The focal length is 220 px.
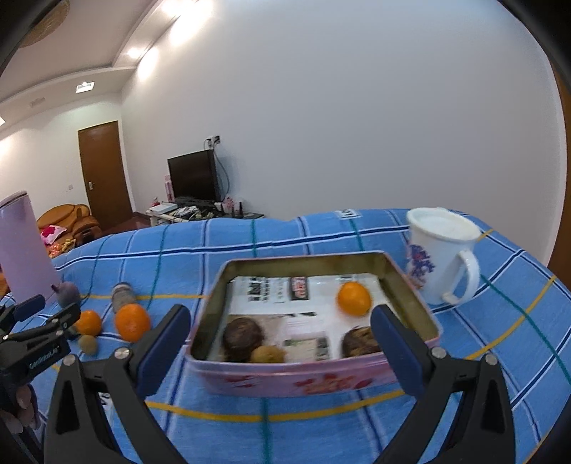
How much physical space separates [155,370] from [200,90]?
86.52 inches

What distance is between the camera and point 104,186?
312.9 centimetres

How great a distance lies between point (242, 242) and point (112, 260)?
24.7cm

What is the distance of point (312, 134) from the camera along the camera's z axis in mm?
1185

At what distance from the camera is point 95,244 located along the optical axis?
332 mm

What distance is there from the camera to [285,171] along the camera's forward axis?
4.603ft

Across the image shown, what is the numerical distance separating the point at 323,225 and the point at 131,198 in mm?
4590

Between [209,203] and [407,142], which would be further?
[209,203]

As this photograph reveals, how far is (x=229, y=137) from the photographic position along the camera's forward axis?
157.1 cm

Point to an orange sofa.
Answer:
(68,218)

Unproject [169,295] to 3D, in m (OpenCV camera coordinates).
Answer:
(-0.151, 0.070, 0.270)

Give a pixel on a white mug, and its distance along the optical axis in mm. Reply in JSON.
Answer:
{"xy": [443, 261], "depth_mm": 183}

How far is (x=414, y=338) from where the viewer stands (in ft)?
0.229

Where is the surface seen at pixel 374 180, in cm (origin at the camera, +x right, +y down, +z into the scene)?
(52.3, -34.9, 108.4)

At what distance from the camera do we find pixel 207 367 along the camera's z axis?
13.1cm

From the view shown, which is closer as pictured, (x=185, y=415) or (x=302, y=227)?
(x=185, y=415)

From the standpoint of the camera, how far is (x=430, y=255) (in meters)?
0.193

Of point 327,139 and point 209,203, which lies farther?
point 209,203

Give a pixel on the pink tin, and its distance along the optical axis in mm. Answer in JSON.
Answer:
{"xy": [286, 378], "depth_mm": 131}

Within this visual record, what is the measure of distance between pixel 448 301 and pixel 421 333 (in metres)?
0.078
